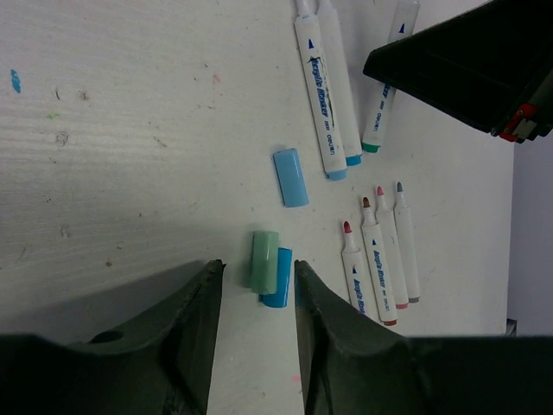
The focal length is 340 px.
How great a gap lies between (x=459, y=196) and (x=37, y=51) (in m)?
0.416

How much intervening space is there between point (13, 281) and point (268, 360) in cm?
12.5

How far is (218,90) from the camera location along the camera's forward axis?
0.150 metres

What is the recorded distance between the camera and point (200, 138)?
145 mm

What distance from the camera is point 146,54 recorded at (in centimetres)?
12.6

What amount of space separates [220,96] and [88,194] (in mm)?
70

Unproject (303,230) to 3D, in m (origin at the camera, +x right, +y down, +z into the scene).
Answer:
(0.013, 0.012, 0.198)

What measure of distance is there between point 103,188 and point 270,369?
5.06 inches

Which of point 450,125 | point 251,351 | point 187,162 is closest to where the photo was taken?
point 187,162

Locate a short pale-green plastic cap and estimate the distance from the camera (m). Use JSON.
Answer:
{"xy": [263, 264], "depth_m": 0.167}

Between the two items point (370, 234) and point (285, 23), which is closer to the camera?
point (285, 23)

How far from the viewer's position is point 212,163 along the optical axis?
0.151 metres

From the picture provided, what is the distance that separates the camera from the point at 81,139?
0.113 m

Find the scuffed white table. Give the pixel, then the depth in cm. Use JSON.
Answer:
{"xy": [130, 130], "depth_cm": 12.4}

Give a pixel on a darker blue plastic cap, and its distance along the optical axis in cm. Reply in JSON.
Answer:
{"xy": [280, 284], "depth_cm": 17.3}

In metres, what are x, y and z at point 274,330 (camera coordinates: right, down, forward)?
(-0.004, 0.066, 0.184)

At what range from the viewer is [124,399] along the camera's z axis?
5.3 cm

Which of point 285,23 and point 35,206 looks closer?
point 35,206

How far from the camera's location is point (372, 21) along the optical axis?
241 millimetres

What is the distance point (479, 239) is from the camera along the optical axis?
0.476 meters
